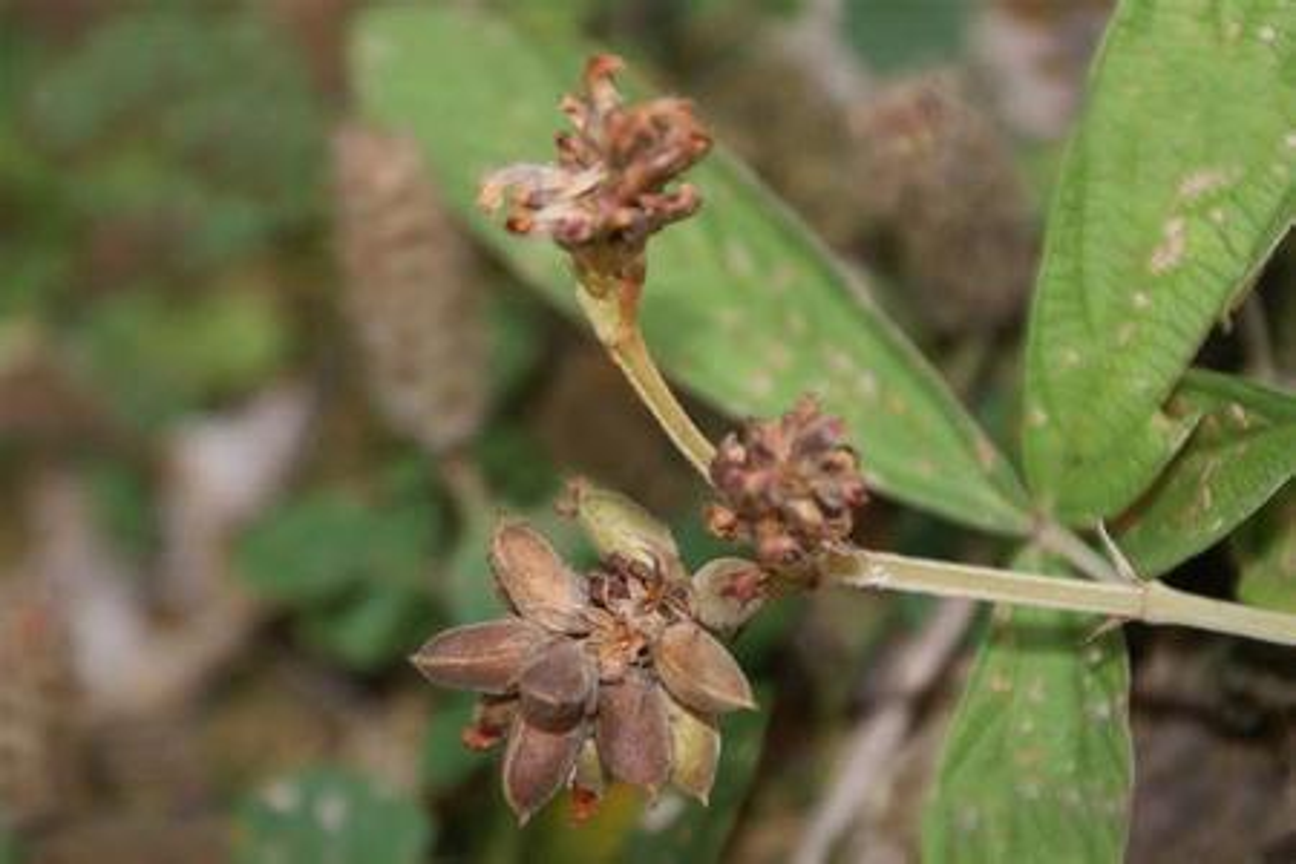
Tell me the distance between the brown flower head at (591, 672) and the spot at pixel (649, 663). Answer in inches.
0.2 in

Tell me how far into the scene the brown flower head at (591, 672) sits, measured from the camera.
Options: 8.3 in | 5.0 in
8.3 in

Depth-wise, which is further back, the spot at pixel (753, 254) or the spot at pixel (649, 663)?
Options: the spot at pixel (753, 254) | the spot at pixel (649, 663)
the spot at pixel (753, 254)

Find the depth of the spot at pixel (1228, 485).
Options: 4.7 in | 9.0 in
9.0 in

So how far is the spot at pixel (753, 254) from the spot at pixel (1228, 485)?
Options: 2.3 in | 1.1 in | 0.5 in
2.3 in

